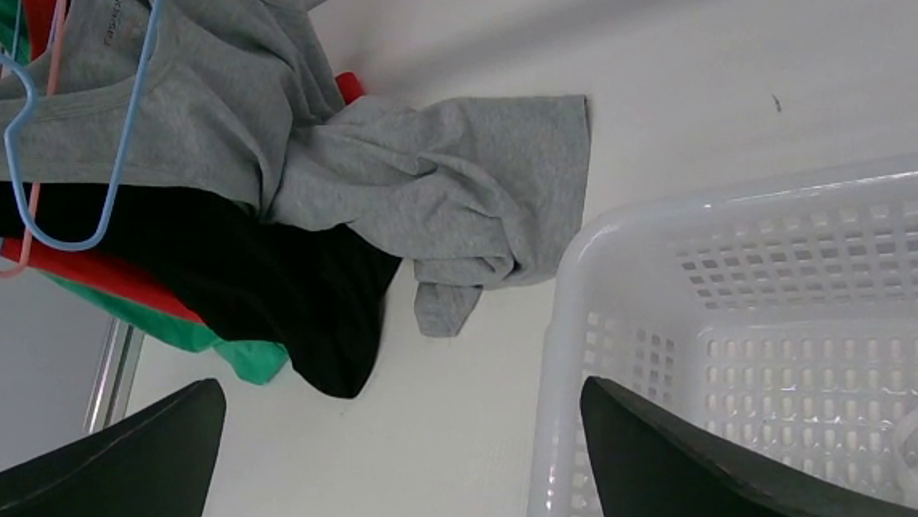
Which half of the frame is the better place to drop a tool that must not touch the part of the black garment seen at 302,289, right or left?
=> Right
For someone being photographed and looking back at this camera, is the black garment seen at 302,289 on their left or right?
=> Right
